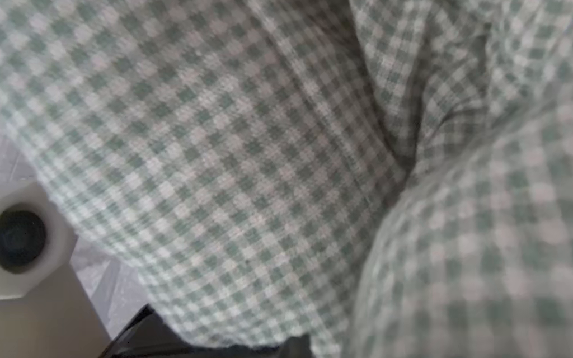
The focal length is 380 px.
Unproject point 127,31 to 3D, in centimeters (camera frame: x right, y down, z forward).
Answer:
(-3.3, -3.0, 8.6)

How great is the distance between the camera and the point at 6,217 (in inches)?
5.72

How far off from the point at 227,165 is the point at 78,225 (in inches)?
1.77

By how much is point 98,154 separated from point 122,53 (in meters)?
0.02

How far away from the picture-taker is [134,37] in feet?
0.28

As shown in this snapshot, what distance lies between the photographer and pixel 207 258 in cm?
10.6

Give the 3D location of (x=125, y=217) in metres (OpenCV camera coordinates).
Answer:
(-0.038, 0.008, 0.102)

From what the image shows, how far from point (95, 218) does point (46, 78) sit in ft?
0.11

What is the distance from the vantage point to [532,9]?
2.68 inches

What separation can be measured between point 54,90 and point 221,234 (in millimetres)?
47

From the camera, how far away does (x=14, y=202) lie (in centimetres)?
14.8

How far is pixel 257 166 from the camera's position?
98mm

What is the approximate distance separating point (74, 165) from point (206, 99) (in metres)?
0.03

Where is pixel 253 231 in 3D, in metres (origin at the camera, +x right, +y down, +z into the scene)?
(-0.007, 0.012, 0.102)

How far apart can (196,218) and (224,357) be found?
0.06 metres

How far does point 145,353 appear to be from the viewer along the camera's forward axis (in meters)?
0.16

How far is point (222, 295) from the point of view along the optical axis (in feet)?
0.37

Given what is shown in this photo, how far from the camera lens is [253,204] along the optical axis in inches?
3.93
